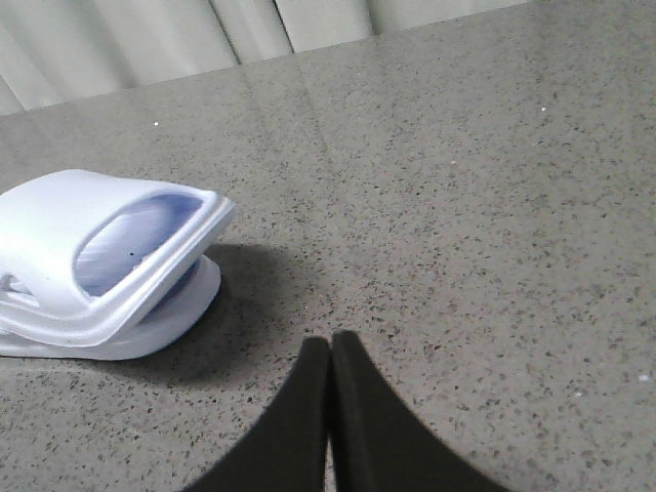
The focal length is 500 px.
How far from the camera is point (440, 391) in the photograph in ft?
0.695

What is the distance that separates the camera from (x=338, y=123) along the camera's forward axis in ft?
1.387

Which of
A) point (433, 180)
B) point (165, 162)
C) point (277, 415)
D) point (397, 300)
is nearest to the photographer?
point (277, 415)

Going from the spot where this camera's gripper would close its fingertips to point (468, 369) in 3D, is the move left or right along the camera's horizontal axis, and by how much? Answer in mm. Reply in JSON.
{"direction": "right", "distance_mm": 58}

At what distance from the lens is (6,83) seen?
0.727 metres

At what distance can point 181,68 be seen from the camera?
644mm

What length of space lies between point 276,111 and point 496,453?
1.220 ft

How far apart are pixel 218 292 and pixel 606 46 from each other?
340 millimetres

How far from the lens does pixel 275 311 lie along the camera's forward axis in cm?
27.7

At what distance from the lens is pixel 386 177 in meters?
0.342

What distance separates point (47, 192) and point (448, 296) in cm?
20.4

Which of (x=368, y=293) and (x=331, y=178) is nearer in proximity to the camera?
(x=368, y=293)

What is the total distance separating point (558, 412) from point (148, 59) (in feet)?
2.070

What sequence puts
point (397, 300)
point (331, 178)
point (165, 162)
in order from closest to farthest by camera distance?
point (397, 300) → point (331, 178) → point (165, 162)

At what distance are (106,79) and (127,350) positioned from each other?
1.764 feet

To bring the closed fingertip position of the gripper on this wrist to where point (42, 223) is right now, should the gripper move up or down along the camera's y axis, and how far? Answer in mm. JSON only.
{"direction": "up", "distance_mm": 37}

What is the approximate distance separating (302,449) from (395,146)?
12.54 inches

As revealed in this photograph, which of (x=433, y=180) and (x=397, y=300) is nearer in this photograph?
(x=397, y=300)

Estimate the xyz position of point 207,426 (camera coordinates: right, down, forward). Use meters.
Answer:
(-0.057, 0.088, 0.233)

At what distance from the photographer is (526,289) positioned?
0.781 ft

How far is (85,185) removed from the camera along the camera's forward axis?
254 mm

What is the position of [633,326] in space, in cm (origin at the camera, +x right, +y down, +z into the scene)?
(12.4, 3.7, 20.8)

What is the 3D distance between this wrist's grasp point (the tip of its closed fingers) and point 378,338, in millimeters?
128

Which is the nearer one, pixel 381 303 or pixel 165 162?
pixel 381 303

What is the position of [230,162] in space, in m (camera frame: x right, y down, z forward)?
(-0.087, -0.062, 0.428)

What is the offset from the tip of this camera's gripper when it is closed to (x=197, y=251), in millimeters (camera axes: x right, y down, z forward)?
(-59, -25, 101)

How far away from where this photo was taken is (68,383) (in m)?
0.281
